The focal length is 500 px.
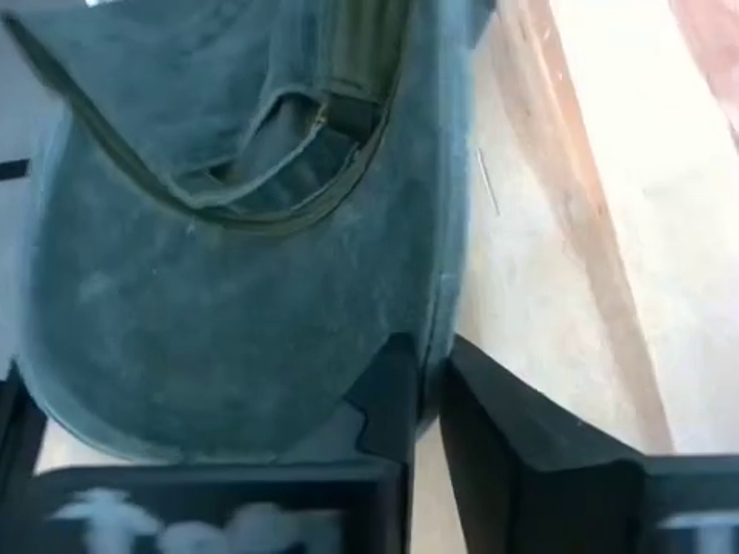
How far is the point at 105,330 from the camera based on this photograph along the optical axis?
15.5 cm

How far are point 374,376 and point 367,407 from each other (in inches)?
0.47

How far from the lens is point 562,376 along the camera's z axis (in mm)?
143

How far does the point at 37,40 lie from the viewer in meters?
0.154

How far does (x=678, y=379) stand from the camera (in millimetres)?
136

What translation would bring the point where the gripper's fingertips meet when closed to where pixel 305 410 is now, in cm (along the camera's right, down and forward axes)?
(-3.3, 1.9, 3.4)

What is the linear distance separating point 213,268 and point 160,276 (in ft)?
0.055

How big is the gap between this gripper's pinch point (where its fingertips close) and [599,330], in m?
0.066

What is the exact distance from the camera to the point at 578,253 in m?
0.159

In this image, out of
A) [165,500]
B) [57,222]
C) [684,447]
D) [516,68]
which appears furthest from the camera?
[516,68]

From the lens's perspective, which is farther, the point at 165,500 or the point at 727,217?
the point at 727,217

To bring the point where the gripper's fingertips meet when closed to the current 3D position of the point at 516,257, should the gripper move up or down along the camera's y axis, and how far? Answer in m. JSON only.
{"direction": "up", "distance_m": 0.025}

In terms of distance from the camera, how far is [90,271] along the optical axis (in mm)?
159

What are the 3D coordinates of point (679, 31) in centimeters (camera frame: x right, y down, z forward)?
(12.2, -9.7, 19.1)

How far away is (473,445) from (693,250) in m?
0.117

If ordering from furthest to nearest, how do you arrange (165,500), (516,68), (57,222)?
(516,68) → (57,222) → (165,500)

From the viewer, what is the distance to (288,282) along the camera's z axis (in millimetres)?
161

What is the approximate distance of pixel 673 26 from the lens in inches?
7.58

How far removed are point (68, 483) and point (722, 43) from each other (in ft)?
0.788

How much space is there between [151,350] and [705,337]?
16.5 cm

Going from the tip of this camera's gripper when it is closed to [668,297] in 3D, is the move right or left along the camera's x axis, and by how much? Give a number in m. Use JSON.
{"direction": "right", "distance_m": 0.076}

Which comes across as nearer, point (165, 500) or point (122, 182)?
point (165, 500)

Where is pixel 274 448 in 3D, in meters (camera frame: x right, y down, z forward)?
(-0.026, 0.048, 0.139)

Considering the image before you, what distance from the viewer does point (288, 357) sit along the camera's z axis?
0.152 meters

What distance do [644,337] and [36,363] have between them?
17.4 cm

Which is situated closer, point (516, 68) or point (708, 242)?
point (708, 242)

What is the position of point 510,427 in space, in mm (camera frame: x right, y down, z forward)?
(19, 20, 65)
